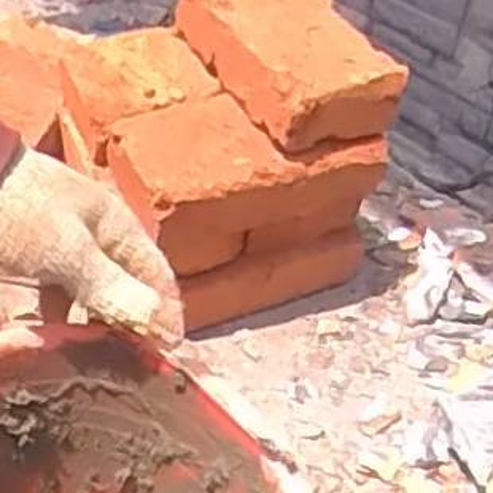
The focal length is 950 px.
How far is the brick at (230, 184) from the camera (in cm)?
75.2
